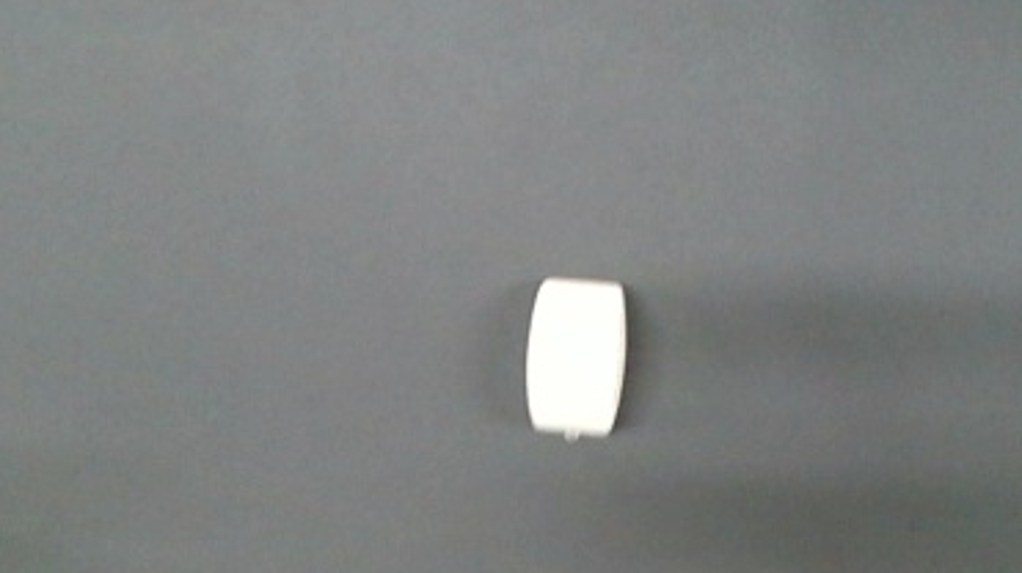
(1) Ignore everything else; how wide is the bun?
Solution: Roughly 4.0 cm
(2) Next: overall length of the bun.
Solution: Roughly 6.4 cm
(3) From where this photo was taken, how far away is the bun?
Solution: Roughly 41.9 cm
